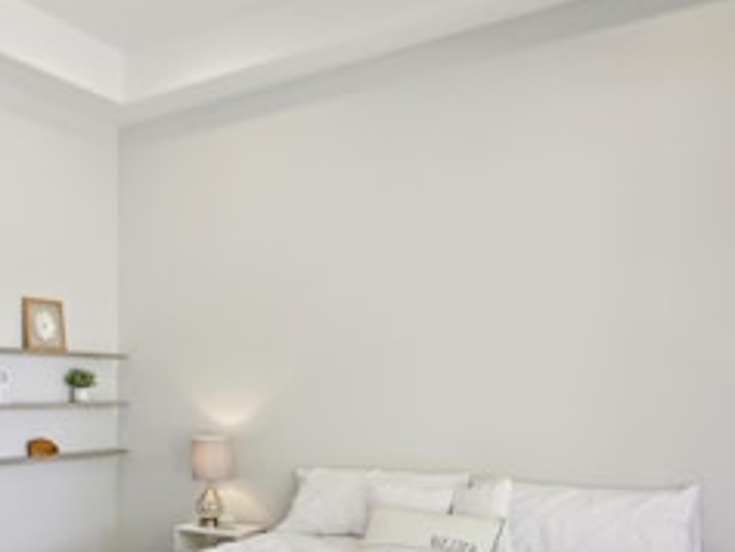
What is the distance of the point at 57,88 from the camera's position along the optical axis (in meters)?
4.41

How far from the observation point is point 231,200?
187 inches

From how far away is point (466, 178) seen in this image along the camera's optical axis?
426cm

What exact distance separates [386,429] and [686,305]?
4.36ft

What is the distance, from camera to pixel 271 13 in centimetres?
437

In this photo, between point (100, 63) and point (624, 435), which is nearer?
point (624, 435)

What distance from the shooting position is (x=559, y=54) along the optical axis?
164 inches

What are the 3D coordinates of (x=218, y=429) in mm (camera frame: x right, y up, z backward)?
(-836, -866, -4621)

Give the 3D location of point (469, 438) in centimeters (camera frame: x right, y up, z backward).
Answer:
(43, -77, -406)

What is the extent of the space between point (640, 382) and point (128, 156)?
3.04 meters

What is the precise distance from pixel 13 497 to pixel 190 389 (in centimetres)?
120

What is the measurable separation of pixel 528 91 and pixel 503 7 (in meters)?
0.37

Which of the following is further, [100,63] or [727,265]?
[100,63]

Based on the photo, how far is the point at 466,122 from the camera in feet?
14.1

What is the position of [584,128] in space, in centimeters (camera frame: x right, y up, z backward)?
(83, 58, -407)

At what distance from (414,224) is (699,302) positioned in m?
1.22

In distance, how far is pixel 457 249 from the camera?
423cm

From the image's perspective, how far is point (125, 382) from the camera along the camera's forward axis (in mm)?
4888

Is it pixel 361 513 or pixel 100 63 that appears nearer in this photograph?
pixel 361 513

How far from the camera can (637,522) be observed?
3.49m

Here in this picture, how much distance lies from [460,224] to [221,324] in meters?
1.36
